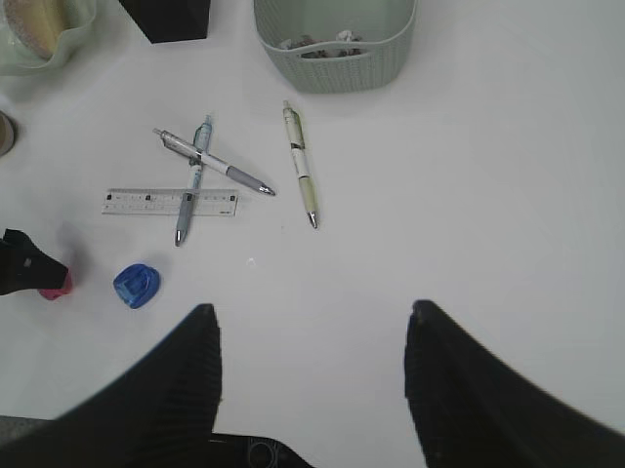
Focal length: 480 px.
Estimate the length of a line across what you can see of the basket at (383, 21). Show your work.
Actual size ≈ 13.6 cm
Edge pixels: (264, 46), (409, 46)
Apparent size = 409 - 264 = 145 px
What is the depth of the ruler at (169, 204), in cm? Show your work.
Actual size ≈ 2.8 cm
Edge pixels: (169, 214), (170, 189)
Apparent size = √((170 - 169)² + (214 - 189)²) = 25 px
Depth = focal length · actual size / apparent size = 480 · 2.8 / 25 = 53.8 cm
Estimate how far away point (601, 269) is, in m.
0.417
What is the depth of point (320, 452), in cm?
41.6
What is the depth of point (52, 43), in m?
0.580
